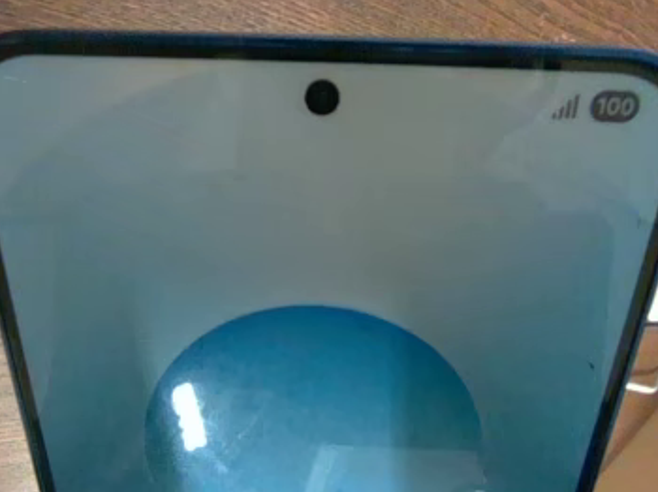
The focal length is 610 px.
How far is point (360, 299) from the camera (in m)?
0.06
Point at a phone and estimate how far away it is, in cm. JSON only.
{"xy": [326, 233], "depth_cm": 5.9}
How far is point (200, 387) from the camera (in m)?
0.07
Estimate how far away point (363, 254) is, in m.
0.06
